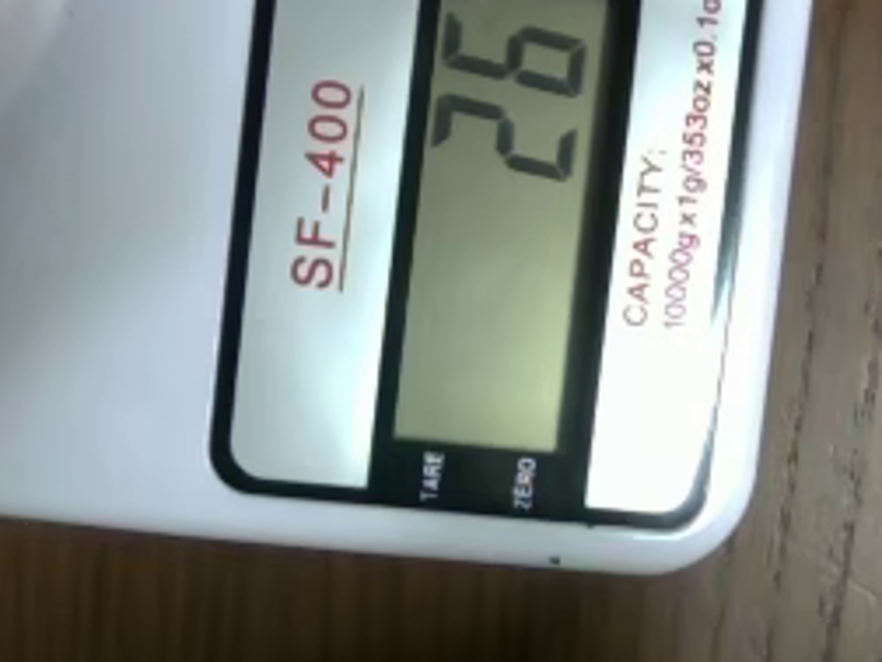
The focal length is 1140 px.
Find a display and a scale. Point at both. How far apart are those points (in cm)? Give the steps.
Display: at (516, 29), depth ≈ 12.7 cm
Scale: at (323, 292), depth ≈ 12.5 cm
Gap across the image ≈ 3.6 cm
Depth gap = 12.7 - 12.5 = 0.2 cm
Total distance = sqrt(gap across the image^2 + depth gap^2) = sqrt(3.6^2 + 0.2^2) = 3.6 cm
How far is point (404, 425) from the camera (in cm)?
12.7
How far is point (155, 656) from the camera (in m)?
0.147
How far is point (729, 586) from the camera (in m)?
0.150
